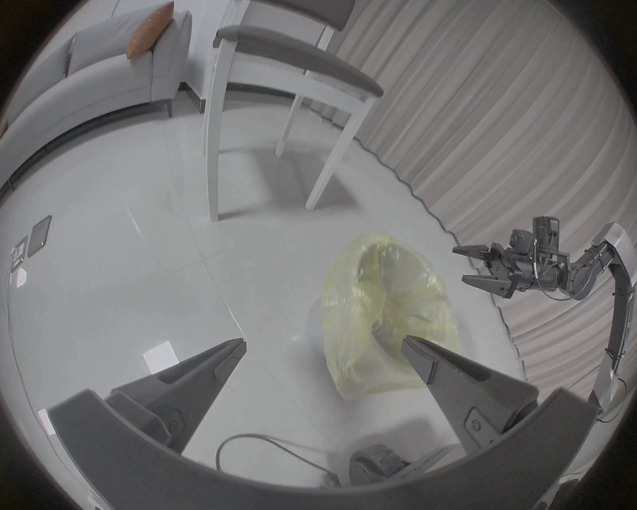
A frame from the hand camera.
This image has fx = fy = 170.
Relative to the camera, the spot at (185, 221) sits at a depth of 40.1 cm.
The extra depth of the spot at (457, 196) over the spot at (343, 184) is 19.8 cm.
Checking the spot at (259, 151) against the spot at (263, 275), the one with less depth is the spot at (263, 275).
